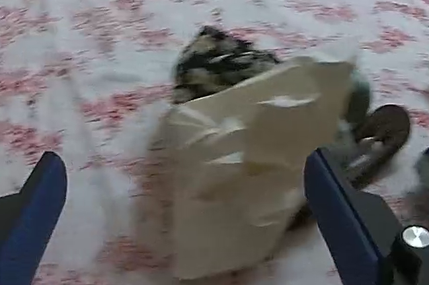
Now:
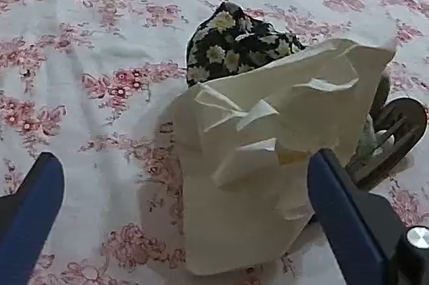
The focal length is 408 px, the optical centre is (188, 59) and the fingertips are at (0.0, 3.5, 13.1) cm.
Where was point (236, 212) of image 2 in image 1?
[219, 220]
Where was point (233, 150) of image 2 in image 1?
[204, 164]
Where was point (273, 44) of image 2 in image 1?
[247, 64]
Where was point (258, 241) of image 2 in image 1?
[239, 247]
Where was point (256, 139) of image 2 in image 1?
[223, 154]
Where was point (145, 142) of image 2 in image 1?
[138, 159]
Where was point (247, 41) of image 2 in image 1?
[224, 62]
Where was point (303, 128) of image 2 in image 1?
[270, 142]
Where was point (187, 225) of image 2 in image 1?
[176, 234]
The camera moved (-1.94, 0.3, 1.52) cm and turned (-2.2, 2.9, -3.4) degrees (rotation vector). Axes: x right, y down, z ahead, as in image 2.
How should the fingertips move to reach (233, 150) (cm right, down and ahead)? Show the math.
Match in image 1: (204, 164)
Lens distortion: small
Corrected for the turn = (204, 164) rotated by (2.2, -2.9, 3.4) degrees = (178, 148)
Shift in x = 178 − 233 = -55 px
Pixels from centre = 178 − 188 = -10 px
Depth = (focal length × move right − pixels from centre × move ahead) ÷ shift = (408 × (-1.94) − (-10) × 1.52) ÷ (-55) = (-791.52 − (-15.2)) ÷ (-55) = -776.32 ÷ (-55) = 14.1 cm
Right of the camera = (x − centre x) × depth ÷ focal length = (233 − 188) × 14.1 ÷ 408 = 1.6 cm
Down from the camera = (y − centre y) × depth ÷ focal length = (150 − 59) × 14.1 ÷ 408 = 3.1 cm
From the fingertips = (right, down, depth) − fingertips = (1.6, 3.1, 14.1) − (0.0, 3.5, 13.1) = (1.6, -0.4, 1.0) cm
Between the fingers? maybe
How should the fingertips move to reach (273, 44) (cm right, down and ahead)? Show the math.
Match in image 1: (247, 64)
Lens distortion: small
Corrected for the turn = (247, 64) rotated by (2.2, -2.9, 3.4) degrees = (226, 51)
Shift in x = 226 − 273 = -47 px
Pixels from centre = 226 − 188 = 38 px
Depth = (focal length × move right − pixels from centre × move ahead) ÷ shift = (408 × (-1.94) − 38 × 1.52) ÷ (-47) = (-791.52 − 57.76) ÷ (-47) = -849.28 ÷ (-47) = 18.1 cm
Right of the camera = (x − centre x) × depth ÷ focal length = (273 − 188) × 18.1 ÷ 408 = 3.8 cm
Down from the camera = (y − centre y) × depth ÷ focal length = (44 − 59) × 18.1 ÷ 408 = -0.7 cm
From the fingertips = (right, down, depth) − fingertips = (3.8, -0.7, 18.1) − (0.0, 3.5, 13.1) = (3.8, -4.2, 5.0) cm
Between the fingers? no
